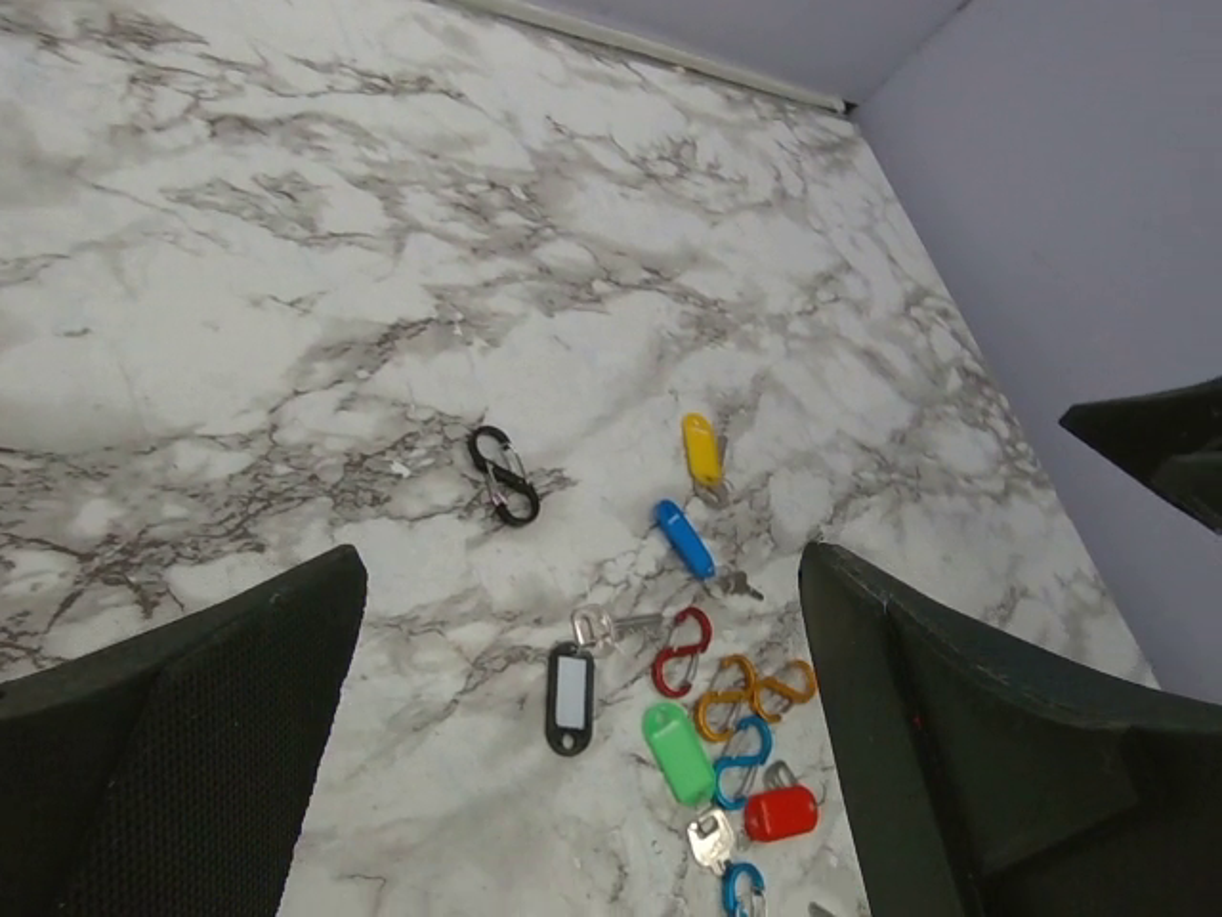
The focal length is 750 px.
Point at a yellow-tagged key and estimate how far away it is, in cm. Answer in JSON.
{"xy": [697, 430], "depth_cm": 44.5}
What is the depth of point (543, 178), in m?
0.463
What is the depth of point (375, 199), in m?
0.378
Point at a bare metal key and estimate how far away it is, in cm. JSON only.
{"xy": [711, 835], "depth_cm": 34.0}
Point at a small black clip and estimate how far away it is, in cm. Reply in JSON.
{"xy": [493, 472], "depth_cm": 34.8}
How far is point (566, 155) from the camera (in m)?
0.485
